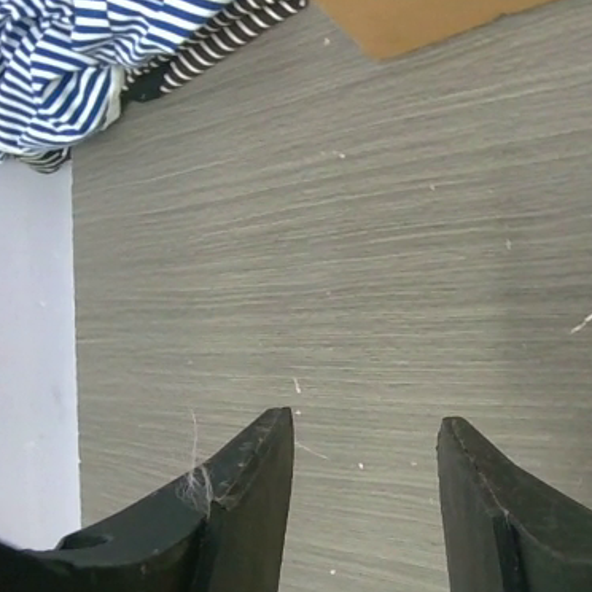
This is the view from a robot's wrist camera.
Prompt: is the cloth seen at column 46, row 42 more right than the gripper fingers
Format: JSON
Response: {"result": false}

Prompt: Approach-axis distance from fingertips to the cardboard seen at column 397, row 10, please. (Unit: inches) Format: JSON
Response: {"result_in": 9.8}

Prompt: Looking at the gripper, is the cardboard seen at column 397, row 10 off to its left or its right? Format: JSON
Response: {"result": "right"}

